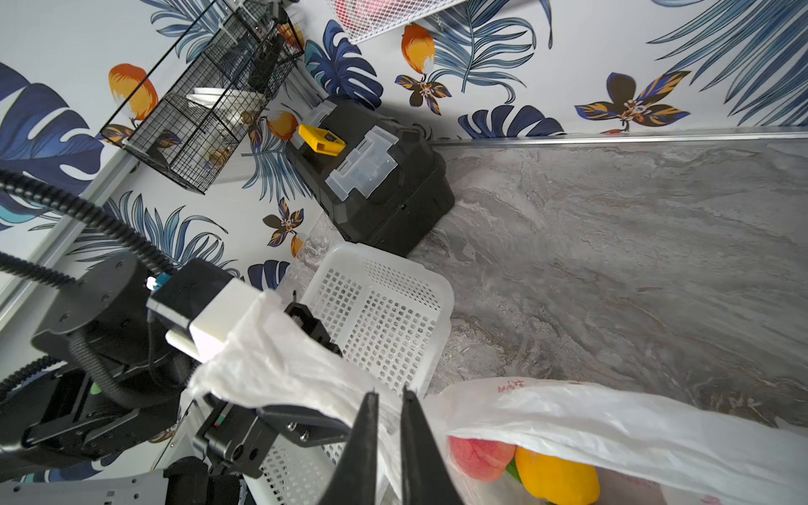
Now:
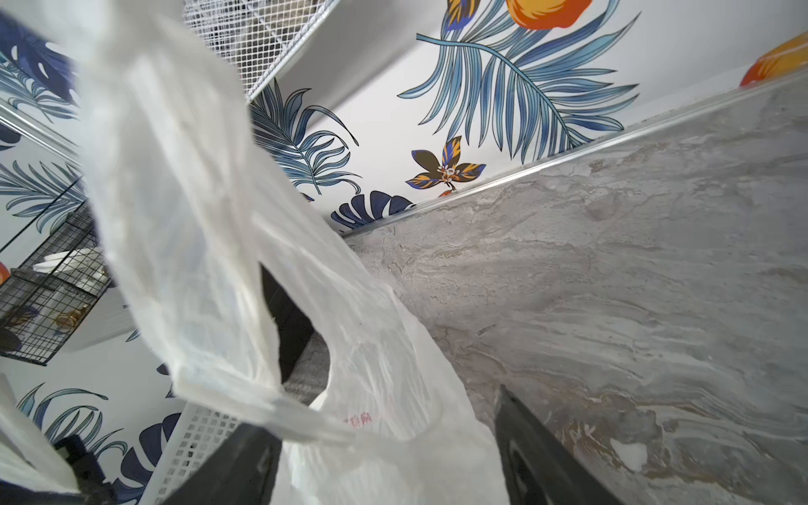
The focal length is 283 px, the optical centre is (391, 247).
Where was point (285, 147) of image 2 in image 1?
[458, 27]
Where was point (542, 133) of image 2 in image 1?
[799, 96]
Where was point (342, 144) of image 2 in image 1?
[531, 41]
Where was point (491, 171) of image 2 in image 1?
[690, 122]
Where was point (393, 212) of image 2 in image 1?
[533, 134]
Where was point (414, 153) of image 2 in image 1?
[613, 76]
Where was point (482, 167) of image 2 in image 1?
[683, 115]
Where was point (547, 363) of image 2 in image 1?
[719, 339]
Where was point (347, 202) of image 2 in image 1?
[488, 109]
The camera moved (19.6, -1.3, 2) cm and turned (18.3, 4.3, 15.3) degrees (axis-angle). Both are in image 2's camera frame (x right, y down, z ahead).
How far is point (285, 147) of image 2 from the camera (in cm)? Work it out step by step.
In image 1: (458, 27)
Lens distortion: small, but non-square pixels can throw off triangulation
Depth ≈ 52.1 cm
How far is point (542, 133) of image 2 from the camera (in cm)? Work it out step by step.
In image 1: (799, 96)
Lens distortion: small, but non-square pixels can throw off triangulation
Depth ≈ 40.3 cm
